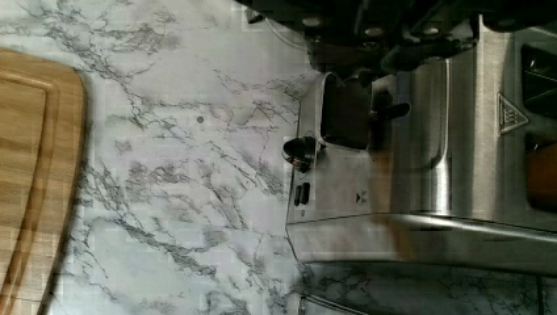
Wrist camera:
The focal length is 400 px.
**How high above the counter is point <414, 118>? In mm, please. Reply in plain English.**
It's 174 millimeters up.

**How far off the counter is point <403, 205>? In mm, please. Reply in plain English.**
It's 166 millimeters up.

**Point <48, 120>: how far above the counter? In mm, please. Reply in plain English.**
It's 17 millimeters up.

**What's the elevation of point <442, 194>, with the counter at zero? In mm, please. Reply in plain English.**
It's 178 millimeters up.

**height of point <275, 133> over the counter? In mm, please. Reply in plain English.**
It's 0 millimeters up.

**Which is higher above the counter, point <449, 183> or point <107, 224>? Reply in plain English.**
Point <449, 183> is higher.

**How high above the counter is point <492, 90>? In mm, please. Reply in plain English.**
It's 186 millimeters up.

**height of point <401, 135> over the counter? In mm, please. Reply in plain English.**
It's 167 millimeters up.

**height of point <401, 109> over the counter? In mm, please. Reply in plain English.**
It's 169 millimeters up.

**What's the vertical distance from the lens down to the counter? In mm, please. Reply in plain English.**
It's 337 millimeters up.

